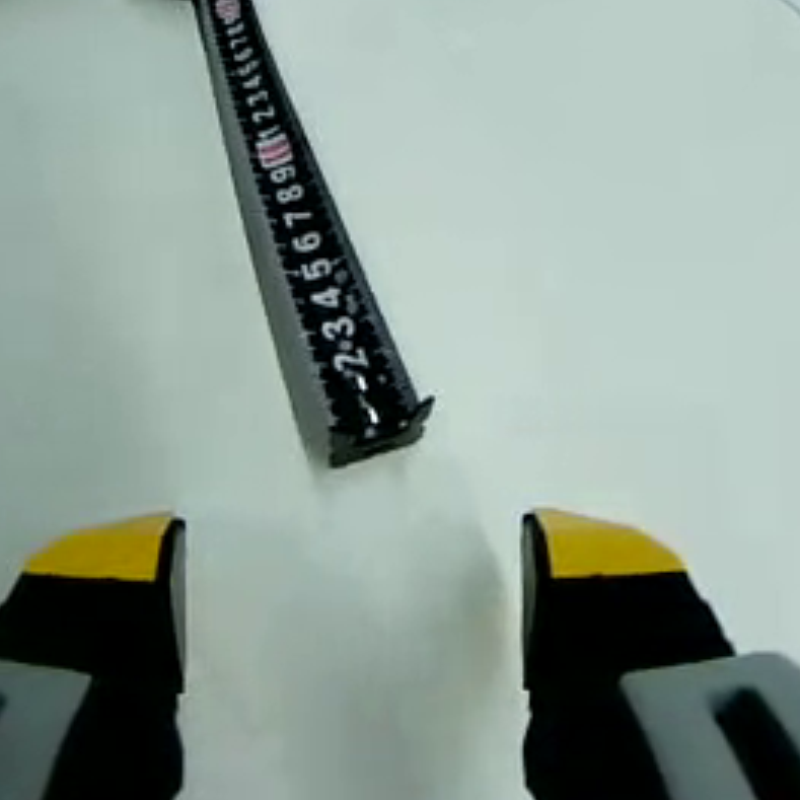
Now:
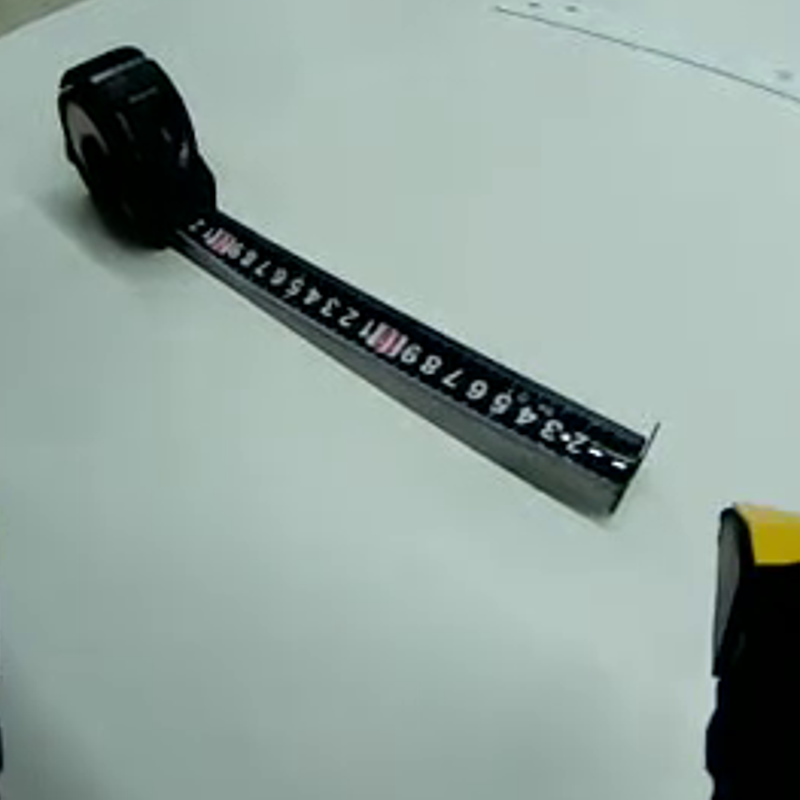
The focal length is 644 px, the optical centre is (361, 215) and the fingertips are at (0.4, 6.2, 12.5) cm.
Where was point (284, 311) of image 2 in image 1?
[221, 83]
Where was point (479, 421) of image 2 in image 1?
[278, 273]
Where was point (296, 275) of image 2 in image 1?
[255, 58]
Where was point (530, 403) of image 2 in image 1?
[343, 286]
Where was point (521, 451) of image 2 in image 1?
[290, 333]
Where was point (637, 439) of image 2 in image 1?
[411, 402]
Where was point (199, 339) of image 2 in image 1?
[141, 78]
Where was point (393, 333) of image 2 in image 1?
[285, 147]
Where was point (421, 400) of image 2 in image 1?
[254, 218]
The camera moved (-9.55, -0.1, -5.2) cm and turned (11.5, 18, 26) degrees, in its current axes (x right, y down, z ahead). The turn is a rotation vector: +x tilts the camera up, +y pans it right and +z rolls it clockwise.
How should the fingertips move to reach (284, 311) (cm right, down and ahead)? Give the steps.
In image 1: (221, 83)
Lens distortion: small
Without the rotation = (221, 83) rotated by (-11.5, -18, -26) degrees = (-27, 335)
Disparity in x = -27 - 284 = -311 px
Pixels from centre = -27 - 361 = -388 px
Depth = (focal length * move right - pixels from centre * move ahead) / disparity = (644 * (-9.55) - (-388) * (-5.2)) / (-311) = (-6150.2 - 2017.6) / (-311) = -8167.8 / (-311) = 26.3 cm
Right of the camera = (x - centre x) * depth / focal length = (284 - 361) * 26.3 / 644 = -3.1 cm
Down from the camera = (y - centre y) * depth / focal length = (311 - 215) * 26.3 / 644 = 3.9 cm
Offset = (right, down, depth) - fingertips = (-3.1, 3.9, 26.3) - (0.4, 6.2, 12.5) = (-3.5, -2.3, 13.8) cm
Between the fingers? no
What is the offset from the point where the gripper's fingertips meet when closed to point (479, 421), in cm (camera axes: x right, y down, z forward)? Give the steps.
In image 1: (278, 273)
Lens distortion: small
Without the rotation = (278, 273) rotated by (-11.5, -18, -26) degrees = (126, 501)
Disparity in x = 126 - 479 = -353 px
Pixels from centre = 126 - 361 = -235 px
Depth = (focal length * move right - pixels from centre * move ahead) / disparity = (644 * (-9.55) - (-235) * (-5.2)) / (-353) = (-6150.2 - 1222) / (-353) = -7372.2 / (-353) = 20.9 cm
Right of the camera ≈ 4.0 cm
Down from the camera ≈ 7.0 cm
Offset = (right, down, depth) - fingertips = (4.0, 7.0, 20.9) - (0.4, 6.2, 12.5) = (3.6, 0.8, 8.4) cm
Between the fingers? no
